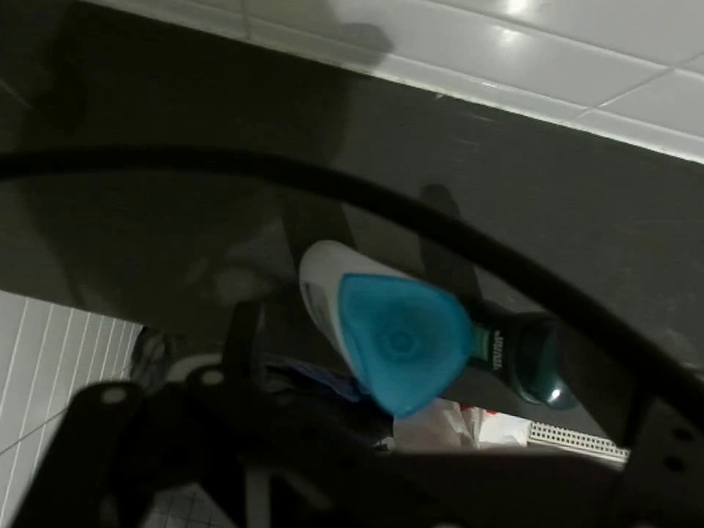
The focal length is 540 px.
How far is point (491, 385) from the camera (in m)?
0.398
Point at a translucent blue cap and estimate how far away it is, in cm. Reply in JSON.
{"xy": [403, 317], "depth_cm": 16.7}
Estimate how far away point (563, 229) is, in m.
0.383
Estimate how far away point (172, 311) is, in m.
0.374
